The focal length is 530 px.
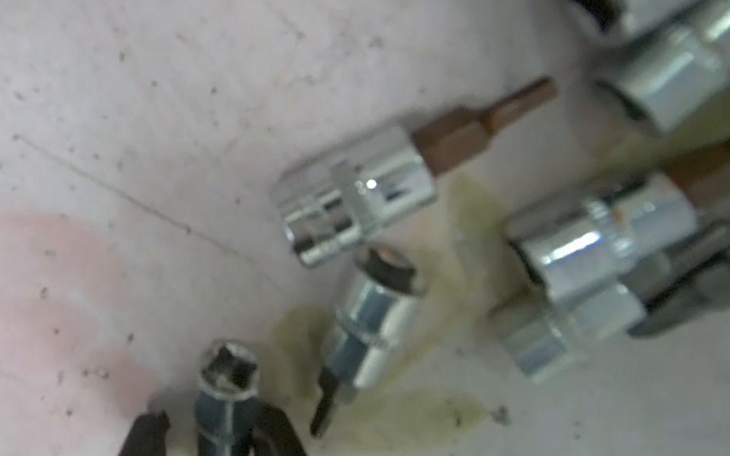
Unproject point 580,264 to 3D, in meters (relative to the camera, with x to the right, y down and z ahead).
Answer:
(0.026, 0.004, 0.083)

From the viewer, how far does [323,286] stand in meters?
0.089

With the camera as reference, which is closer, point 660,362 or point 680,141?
point 680,141

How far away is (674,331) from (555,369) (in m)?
0.027

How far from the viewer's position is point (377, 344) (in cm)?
8.4

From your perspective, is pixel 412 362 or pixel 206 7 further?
pixel 412 362

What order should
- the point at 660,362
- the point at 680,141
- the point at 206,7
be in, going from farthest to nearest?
the point at 660,362 > the point at 680,141 > the point at 206,7

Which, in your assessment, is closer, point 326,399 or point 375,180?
point 375,180

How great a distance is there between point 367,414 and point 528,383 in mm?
27

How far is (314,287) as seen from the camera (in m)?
0.089

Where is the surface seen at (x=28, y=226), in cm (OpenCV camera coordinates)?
(-5.2, 0.1, 7.3)

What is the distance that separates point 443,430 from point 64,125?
0.273 feet

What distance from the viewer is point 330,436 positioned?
0.106 m

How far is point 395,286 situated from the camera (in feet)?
0.266

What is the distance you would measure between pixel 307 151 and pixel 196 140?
1.6 centimetres

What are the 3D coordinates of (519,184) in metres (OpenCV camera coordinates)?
(0.021, -0.007, 0.087)

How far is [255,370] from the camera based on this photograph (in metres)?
0.092

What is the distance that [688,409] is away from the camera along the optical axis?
11.7 cm

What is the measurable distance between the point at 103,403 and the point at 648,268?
0.289 ft

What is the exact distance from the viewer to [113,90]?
2.60 inches

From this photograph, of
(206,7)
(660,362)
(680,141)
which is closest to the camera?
(206,7)

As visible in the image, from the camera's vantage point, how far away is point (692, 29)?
7.2 centimetres
